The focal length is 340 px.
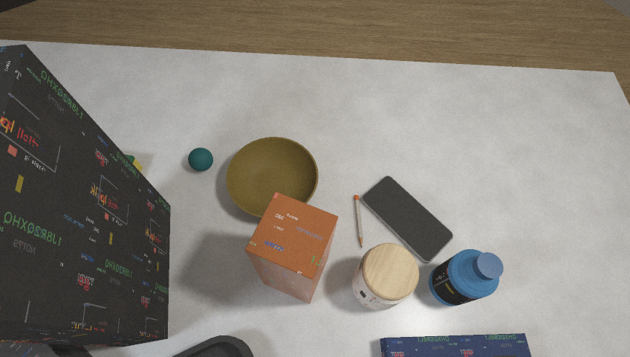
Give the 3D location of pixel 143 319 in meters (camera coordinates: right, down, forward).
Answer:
(-0.199, 0.163, 0.394)

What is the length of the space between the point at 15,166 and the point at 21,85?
6.4cm

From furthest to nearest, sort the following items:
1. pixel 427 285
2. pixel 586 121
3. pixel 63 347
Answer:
pixel 586 121 > pixel 427 285 > pixel 63 347

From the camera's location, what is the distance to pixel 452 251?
526 mm

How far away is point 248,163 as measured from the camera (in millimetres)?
568

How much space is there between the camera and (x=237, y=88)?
664mm

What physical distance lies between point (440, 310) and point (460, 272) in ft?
0.336

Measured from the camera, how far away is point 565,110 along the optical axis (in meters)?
0.662

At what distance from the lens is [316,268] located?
32.9cm

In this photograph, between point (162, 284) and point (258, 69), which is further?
point (258, 69)

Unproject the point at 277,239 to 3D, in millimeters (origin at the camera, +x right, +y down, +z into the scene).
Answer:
(-38, 62, 341)

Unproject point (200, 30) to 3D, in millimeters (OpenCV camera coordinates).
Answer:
(-661, -859, 1965)

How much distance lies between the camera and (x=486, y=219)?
552 mm

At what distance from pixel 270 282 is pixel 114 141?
0.386 metres

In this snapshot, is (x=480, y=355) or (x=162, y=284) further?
(x=162, y=284)

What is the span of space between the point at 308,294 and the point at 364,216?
18.0 centimetres

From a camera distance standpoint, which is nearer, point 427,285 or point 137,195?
point 137,195

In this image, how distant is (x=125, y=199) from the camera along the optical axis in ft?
1.290

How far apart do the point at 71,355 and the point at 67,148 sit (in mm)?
276

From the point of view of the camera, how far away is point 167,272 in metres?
0.492

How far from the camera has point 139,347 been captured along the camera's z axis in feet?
1.486

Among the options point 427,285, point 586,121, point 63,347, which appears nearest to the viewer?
point 63,347

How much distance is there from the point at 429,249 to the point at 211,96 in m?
0.479
